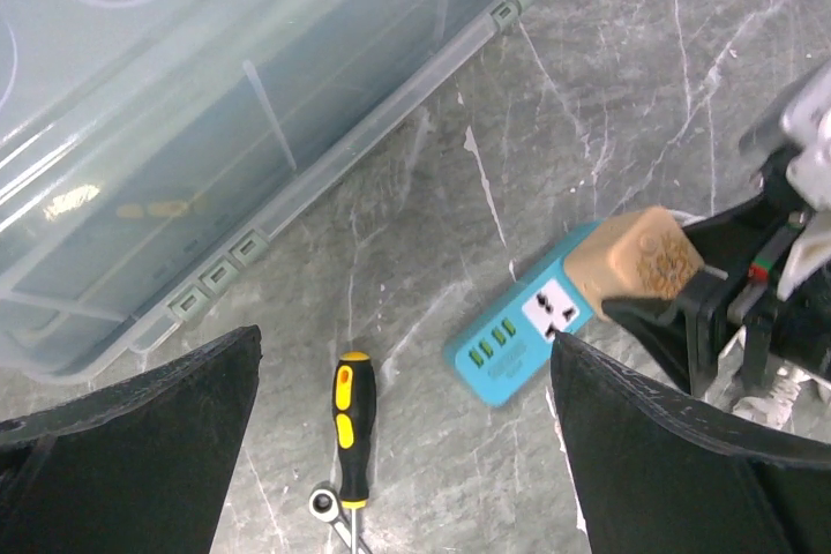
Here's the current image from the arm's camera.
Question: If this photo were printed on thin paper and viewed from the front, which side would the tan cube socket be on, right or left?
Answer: right

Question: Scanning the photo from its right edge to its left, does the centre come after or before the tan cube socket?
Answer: after

